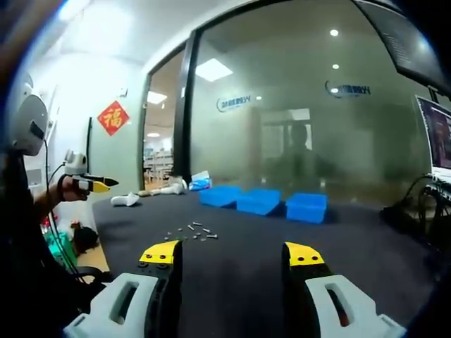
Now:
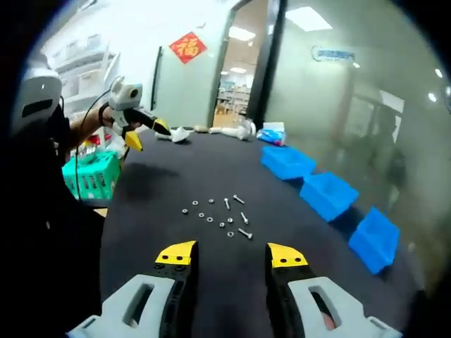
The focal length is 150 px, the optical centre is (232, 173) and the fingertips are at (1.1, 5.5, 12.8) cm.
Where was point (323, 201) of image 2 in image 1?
[256, 205]
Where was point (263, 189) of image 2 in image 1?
[210, 215]
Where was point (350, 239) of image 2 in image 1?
[287, 215]
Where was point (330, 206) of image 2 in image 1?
[263, 205]
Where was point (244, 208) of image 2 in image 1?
[203, 226]
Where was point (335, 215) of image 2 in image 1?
[270, 209]
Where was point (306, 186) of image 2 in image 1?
[240, 203]
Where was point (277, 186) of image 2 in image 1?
[219, 212]
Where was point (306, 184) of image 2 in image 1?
[240, 202]
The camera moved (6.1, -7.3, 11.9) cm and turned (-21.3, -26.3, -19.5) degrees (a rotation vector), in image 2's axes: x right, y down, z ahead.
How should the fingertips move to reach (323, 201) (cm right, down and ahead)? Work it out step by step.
In image 1: (256, 205)
Lens distortion: too large to triangulate
Depth by eye ≈ 28.5 cm
Right of the camera ≈ 20.0 cm
Down from the camera ≈ 6.2 cm
From the fingertips = (right, down, depth) - fingertips = (20.0, 6.2, 28.5) - (1.1, 5.5, 12.8) = (18.9, 0.7, 15.7) cm
If I closed now, would that point be between the fingertips? no
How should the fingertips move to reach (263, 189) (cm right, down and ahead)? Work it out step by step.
In image 1: (210, 215)
Lens distortion: small
Corrected for the turn = (210, 215) rotated by (21.3, 26.3, 19.5) degrees = (276, 161)
Parallax in y = 161 - 189 = -28 px
Pixels from centre = 161 - 173 = -12 px
Depth = (focal length * move down - pixels from centre * move ahead) / parallax = (150 * (-7.3) - (-12) * 11.9) / (-28) = (-1095 - (-142.8)) / (-28) = -952.2 / (-28) = 34.0 cm
Right of the camera = (x - centre x) * depth / focal length = (263 - 232) * 34.0 / 150 = 7.0 cm
Down from the camera = (y - centre y) * depth / focal length = (189 - 173) * 34.0 / 150 = 3.6 cm
From the fingertips = (right, down, depth) - fingertips = (7.0, 3.6, 34.0) - (1.1, 5.5, 12.8) = (5.9, -1.9, 21.2) cm
If I closed now, would that point be between the fingertips? no
